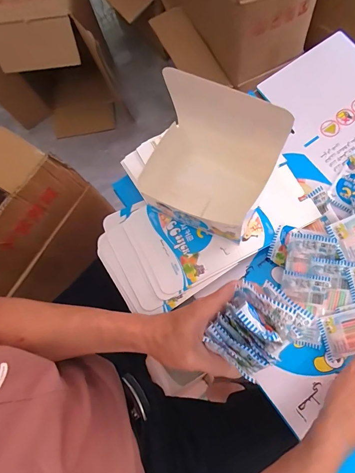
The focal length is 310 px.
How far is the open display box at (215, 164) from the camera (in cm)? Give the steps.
Endpoints: (231, 88), (180, 221)
Real size ≈ 17.6 cm
Apparent size = √((231 - 180)² + (221 - 88)²) = 142 px
Distance = focal length × real size / apparent size = 310 × 17.6 / 142 = 38.4 cm
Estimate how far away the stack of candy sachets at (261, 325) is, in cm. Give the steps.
Endpoints: (238, 286), (306, 341)
Real size ≈ 9.2 cm
Apparent size = √((306 - 238)² + (341 - 286)²) = 87 px
Distance = focal length × real size / apparent size = 310 × 9.2 / 87 = 32.8 cm
